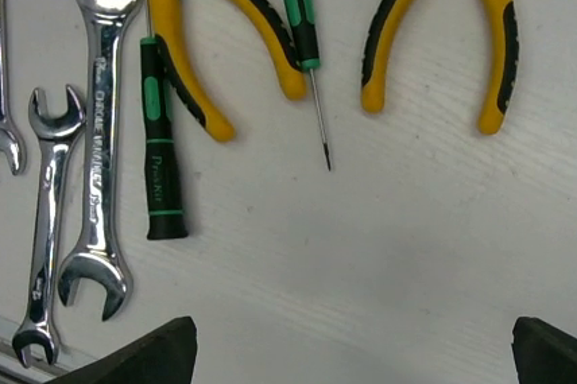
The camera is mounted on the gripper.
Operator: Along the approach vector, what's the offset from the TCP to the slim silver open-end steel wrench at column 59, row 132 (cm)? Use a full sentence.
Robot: Looking down the gripper's axis, the fingertips are behind the slim silver open-end steel wrench at column 59, row 132 by 14.2 cm.
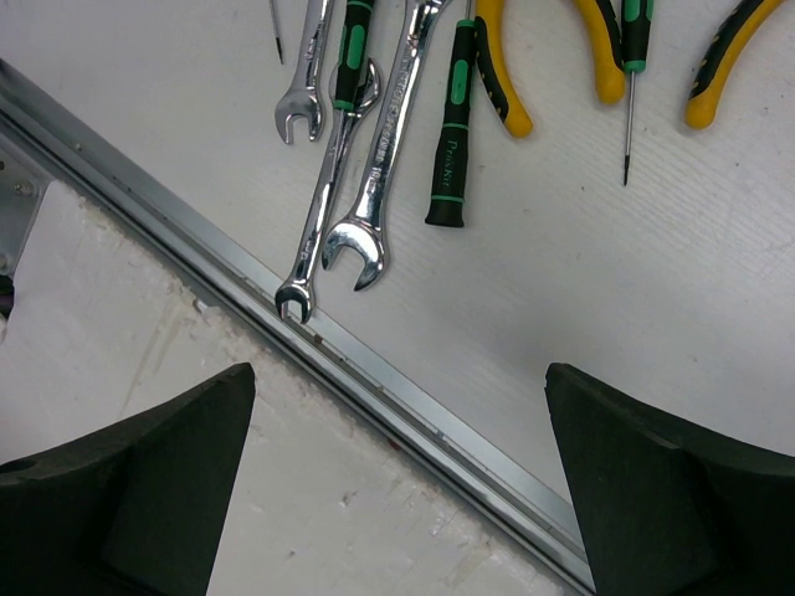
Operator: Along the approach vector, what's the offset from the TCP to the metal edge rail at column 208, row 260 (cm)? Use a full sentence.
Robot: Looking down the gripper's axis, the fingertips are behind the metal edge rail at column 208, row 260 by 14.4 cm.
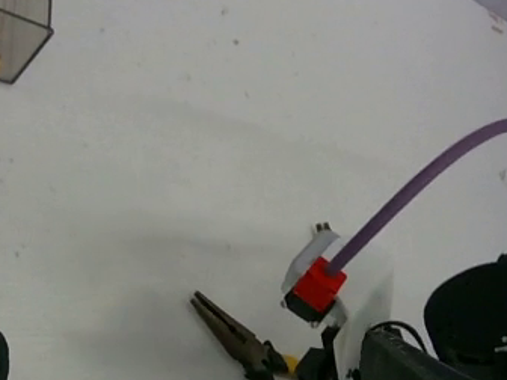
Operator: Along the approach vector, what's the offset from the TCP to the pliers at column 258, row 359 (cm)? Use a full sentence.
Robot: Looking down the gripper's axis, the fingertips are behind the pliers at column 258, row 359 by 14.1 cm.
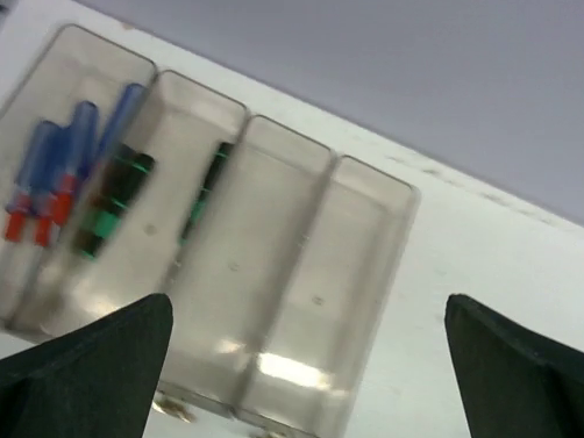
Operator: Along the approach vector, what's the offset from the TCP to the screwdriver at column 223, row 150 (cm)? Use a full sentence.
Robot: Looking down the gripper's axis, the fingertips are behind the screwdriver at column 223, row 150 by 25.4 cm.
